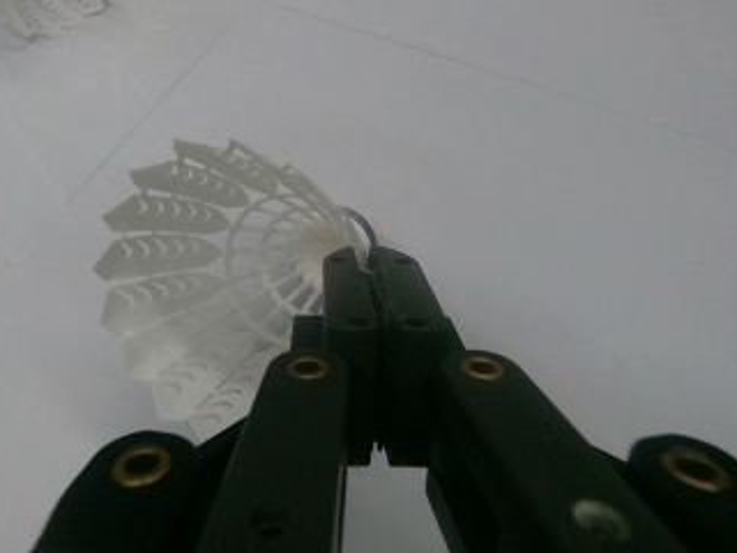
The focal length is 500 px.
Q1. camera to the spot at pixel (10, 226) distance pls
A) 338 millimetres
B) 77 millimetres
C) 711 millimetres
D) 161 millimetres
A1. D)

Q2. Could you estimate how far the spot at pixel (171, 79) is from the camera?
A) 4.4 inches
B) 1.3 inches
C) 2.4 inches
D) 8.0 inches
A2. D)

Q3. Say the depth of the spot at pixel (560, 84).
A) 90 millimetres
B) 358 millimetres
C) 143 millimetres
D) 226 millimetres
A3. D)

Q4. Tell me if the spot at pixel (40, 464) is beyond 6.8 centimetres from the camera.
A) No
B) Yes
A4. B)

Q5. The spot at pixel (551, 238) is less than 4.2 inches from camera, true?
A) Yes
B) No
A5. B)

